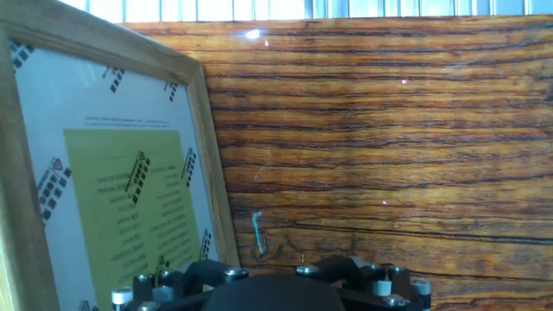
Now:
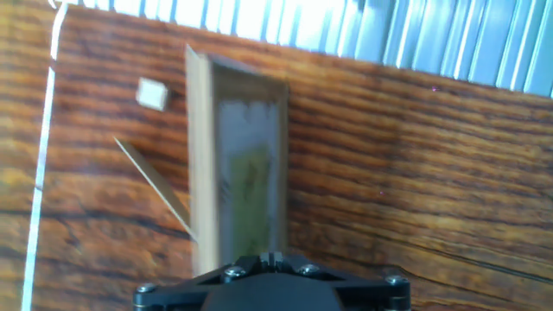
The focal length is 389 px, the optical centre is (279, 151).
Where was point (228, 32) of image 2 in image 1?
[120, 21]
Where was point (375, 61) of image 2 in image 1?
[303, 19]
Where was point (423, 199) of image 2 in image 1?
[401, 171]
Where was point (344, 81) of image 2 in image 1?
[270, 48]
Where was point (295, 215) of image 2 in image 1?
[244, 225]
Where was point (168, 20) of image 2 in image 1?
hidden
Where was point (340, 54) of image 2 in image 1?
[259, 19]
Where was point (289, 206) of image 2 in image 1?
[236, 214]
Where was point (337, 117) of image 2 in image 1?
[272, 93]
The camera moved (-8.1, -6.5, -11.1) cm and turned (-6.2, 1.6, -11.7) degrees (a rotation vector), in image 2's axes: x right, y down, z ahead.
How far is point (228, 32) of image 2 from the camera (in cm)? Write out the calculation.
Match in image 1: (120, 21)
Lens distortion: small
Corrected for the turn = (120, 21) rotated by (6.2, -1.6, 11.7) degrees = (135, -62)
Parallax in y = -62 − 32 = -94 px
Pixels from centre = -62 − 151 = -213 px
Depth = (focal length × move down − pixels from centre × move ahead) ÷ parallax = (389 × (-6.5) − (-213) × (-11.1)) ÷ (-94) = (-2528.5 − 2364.3) ÷ (-94) = -4892.8 ÷ (-94) = 52.1 cm
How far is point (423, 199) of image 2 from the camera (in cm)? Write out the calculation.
Match in image 1: (401, 171)
Lens distortion: small
Corrected for the turn = (401, 171) rotated by (6.2, -1.6, 11.7) degrees = (387, 152)
Parallax in y = 152 − 199 = -47 px
Pixels from centre = 152 − 151 = 1 px
Depth = (focal length × move down − pixels from centre × move ahead) ÷ parallax = (389 × (-6.5) − 1 × (-11.1)) ÷ (-47) = (-2528.5 − (-11.1)) ÷ (-47) = -2517.4 ÷ (-47) = 53.6 cm
